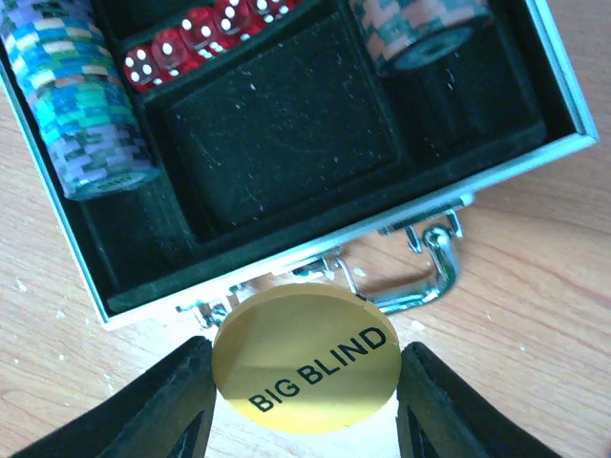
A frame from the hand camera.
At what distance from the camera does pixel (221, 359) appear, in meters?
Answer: 0.090 m
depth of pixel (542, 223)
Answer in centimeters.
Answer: 14.7 cm
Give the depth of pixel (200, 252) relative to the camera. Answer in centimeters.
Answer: 16.6 cm
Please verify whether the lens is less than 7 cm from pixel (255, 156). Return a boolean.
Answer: false
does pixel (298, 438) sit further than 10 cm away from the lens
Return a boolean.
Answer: true
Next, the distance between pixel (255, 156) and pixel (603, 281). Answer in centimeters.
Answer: 15.1 cm
